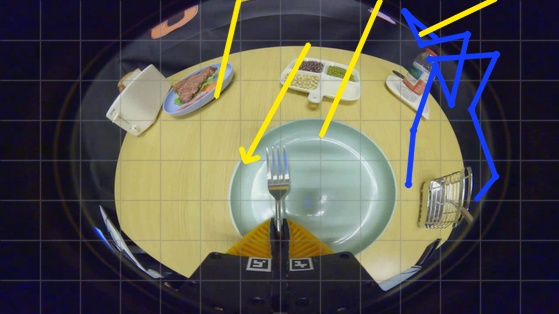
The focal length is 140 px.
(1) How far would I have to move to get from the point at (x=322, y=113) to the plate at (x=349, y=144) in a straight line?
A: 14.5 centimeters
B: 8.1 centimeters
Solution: B
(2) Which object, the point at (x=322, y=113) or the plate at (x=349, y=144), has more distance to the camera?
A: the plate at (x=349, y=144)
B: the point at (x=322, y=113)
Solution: B
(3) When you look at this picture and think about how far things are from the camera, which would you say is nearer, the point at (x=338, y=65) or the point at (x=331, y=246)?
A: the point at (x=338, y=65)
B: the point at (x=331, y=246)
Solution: B
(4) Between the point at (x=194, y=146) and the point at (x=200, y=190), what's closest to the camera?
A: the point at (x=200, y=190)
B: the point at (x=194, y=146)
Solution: A
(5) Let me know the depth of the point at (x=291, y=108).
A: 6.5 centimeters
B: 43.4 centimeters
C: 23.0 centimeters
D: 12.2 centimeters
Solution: C
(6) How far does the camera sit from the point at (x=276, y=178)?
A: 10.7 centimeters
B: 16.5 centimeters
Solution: B
